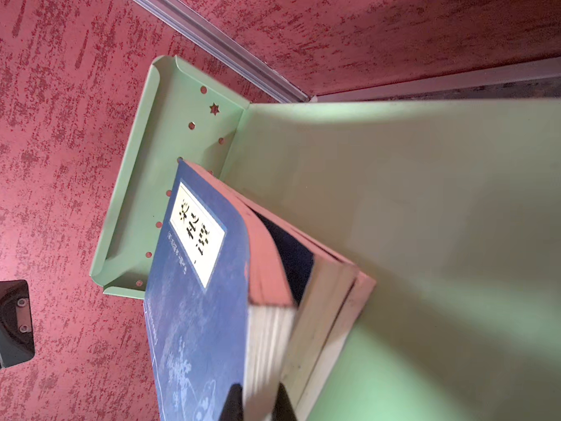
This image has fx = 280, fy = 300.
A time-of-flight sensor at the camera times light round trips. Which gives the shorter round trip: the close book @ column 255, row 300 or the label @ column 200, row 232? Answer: the close book
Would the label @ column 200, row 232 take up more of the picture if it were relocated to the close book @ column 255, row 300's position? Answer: yes
